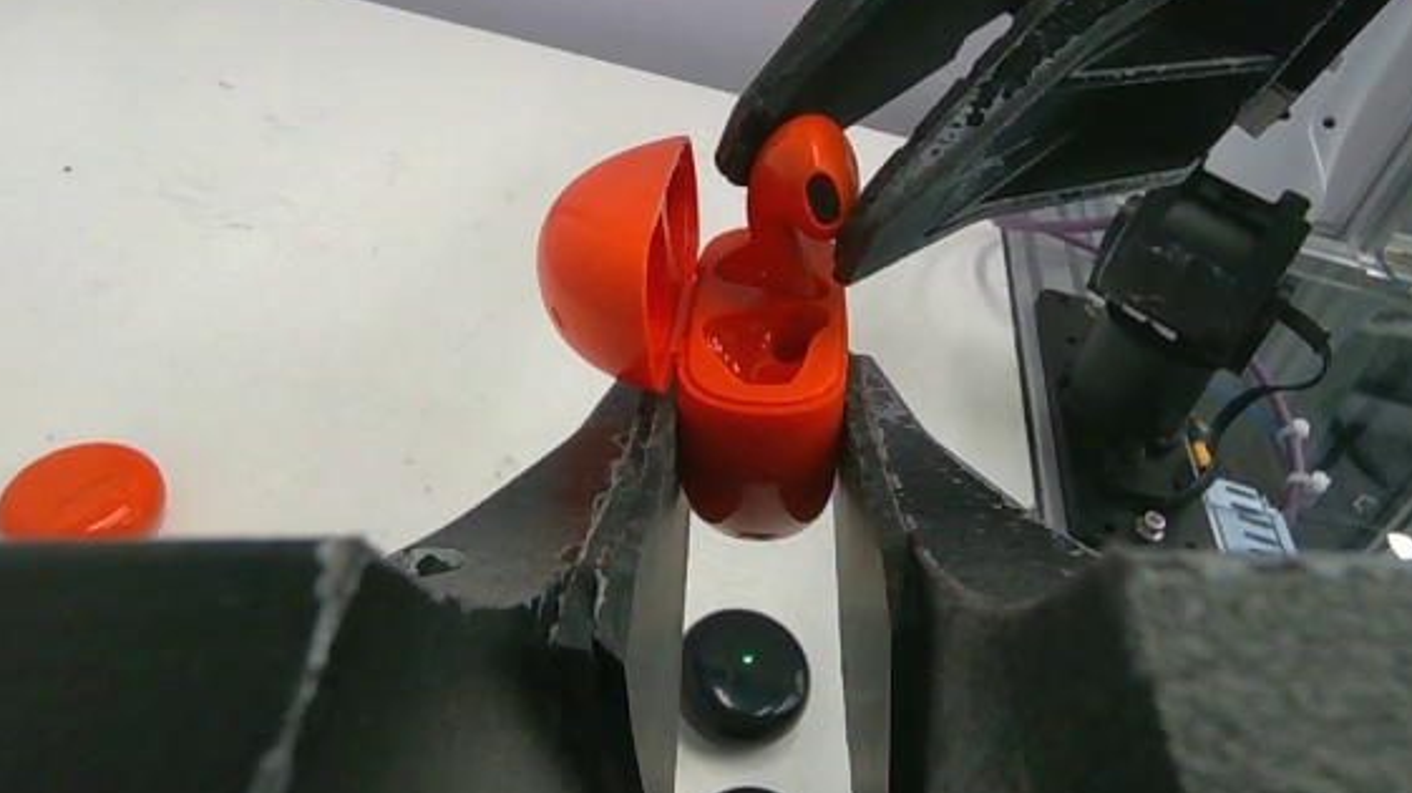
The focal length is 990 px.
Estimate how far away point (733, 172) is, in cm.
12.9
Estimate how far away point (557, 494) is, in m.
0.091
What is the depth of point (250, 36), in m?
0.660
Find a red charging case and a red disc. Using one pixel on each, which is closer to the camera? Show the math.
Red charging case: at (743, 320), depth ≈ 12.6 cm
Red disc: at (84, 487), depth ≈ 34.0 cm
Comparison: 12.6 < 34.0
Closer to the camera: red charging case
